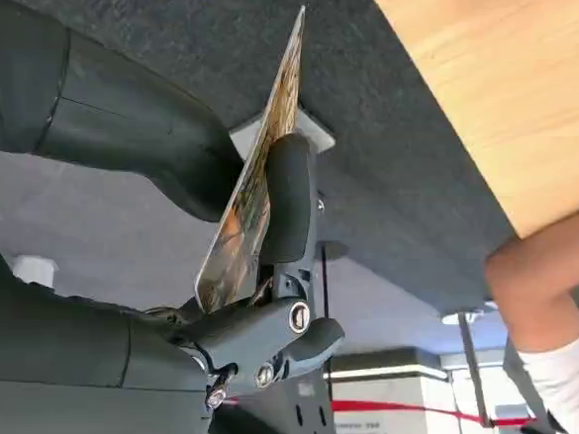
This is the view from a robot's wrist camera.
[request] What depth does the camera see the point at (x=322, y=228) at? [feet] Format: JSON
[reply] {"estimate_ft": 7.6}
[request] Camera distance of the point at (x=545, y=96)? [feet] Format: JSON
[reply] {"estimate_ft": 1.1}
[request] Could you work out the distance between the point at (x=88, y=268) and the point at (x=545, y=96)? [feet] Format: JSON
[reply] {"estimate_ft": 9.5}
